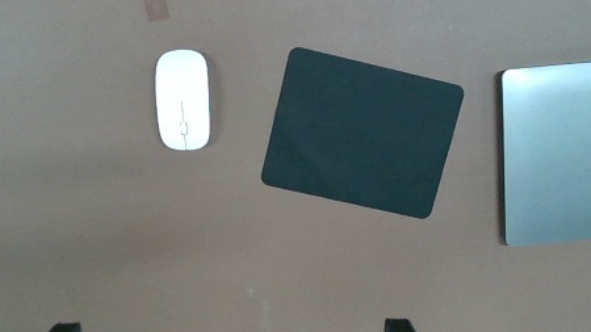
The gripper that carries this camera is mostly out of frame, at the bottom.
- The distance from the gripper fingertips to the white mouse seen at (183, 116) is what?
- 42.2 cm
